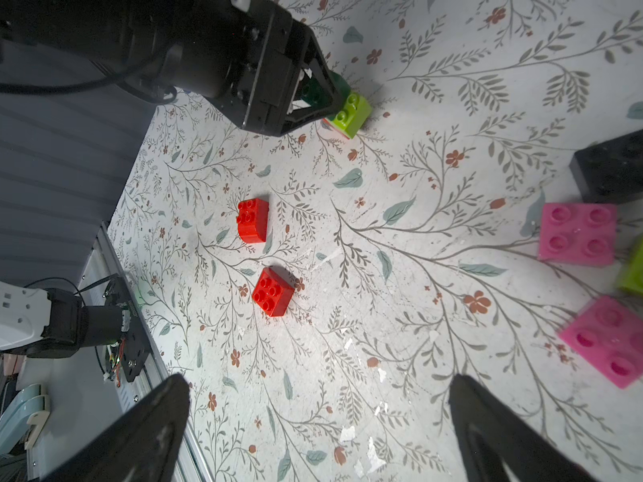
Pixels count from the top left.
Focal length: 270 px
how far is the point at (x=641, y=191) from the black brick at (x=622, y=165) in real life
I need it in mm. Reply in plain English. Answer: The real-world distance between the black brick at (x=622, y=165) and the point at (x=641, y=191) is approximately 16 mm.
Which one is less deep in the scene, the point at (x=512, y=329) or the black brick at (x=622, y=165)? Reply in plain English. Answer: Between the point at (x=512, y=329) and the black brick at (x=622, y=165), the lens is nearest to the black brick at (x=622, y=165).
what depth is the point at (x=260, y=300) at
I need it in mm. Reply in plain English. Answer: The camera sees the point at (x=260, y=300) at a depth of 285 mm.
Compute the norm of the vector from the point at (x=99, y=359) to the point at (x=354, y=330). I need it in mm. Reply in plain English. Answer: distance from the point at (x=99, y=359) to the point at (x=354, y=330) is roughly 560 mm
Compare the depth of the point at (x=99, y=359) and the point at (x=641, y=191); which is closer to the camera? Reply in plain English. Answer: The point at (x=99, y=359) and the point at (x=641, y=191) differ in depth, and the closer of them is the point at (x=641, y=191).
